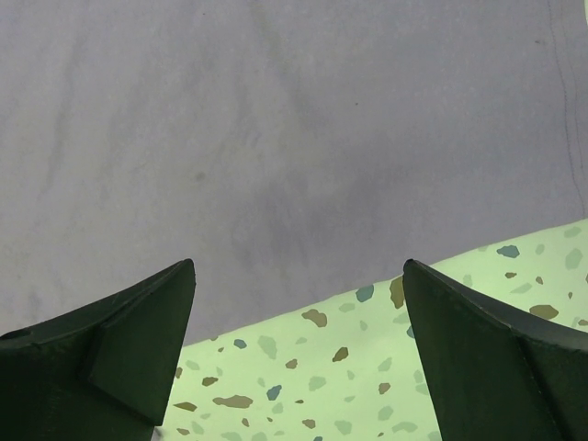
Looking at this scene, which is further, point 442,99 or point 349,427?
point 349,427

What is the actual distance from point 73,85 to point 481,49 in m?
0.26

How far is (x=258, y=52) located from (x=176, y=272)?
0.528ft

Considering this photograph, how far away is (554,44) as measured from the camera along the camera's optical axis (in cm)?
22.2

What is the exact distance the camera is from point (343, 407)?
0.28 metres

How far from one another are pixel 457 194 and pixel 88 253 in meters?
0.26

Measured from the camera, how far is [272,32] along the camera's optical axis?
22.4 cm

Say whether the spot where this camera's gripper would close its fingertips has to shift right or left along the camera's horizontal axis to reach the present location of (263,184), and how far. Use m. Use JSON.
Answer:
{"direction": "left", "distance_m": 0.024}

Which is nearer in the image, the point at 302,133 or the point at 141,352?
the point at 141,352

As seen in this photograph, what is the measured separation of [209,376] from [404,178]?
208 millimetres

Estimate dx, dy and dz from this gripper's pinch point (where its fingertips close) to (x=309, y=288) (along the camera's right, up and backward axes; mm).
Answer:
(7, -27, -113)

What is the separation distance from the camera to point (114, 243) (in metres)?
0.26

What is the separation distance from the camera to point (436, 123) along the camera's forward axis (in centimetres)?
23.4

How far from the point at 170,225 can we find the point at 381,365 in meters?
0.19

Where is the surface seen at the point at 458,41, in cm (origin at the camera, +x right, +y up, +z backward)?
(9.8, 11.5, -22.3)

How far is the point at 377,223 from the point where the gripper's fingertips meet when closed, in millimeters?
116

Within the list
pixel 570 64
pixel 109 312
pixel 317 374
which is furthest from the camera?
pixel 317 374

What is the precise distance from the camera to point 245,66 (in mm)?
229

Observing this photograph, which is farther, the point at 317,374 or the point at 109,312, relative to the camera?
the point at 317,374

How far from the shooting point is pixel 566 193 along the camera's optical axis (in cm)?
24.2

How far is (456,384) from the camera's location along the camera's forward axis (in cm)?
9.9

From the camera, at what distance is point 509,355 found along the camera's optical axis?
0.07m

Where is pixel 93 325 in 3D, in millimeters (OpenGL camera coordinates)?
(-46, -22, -79)

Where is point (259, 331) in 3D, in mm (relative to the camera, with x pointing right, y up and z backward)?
(-31, -79, -271)

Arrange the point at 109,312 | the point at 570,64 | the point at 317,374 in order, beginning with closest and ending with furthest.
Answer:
the point at 109,312 < the point at 570,64 < the point at 317,374

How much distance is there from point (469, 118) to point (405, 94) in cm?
4.5

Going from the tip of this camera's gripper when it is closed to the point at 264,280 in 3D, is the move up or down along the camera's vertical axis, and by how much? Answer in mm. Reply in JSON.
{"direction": "down", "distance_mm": 21}
